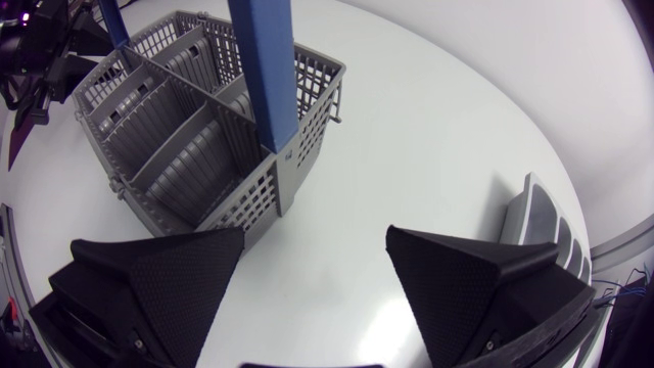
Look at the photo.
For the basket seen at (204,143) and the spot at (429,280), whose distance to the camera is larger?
The more distant is the basket seen at (204,143).
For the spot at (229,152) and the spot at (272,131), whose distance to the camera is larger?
The more distant is the spot at (229,152).
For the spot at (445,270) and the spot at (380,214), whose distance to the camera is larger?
The more distant is the spot at (380,214).
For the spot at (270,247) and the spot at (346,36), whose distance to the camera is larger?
The more distant is the spot at (346,36).
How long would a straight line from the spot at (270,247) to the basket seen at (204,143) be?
About 109 millimeters apart.
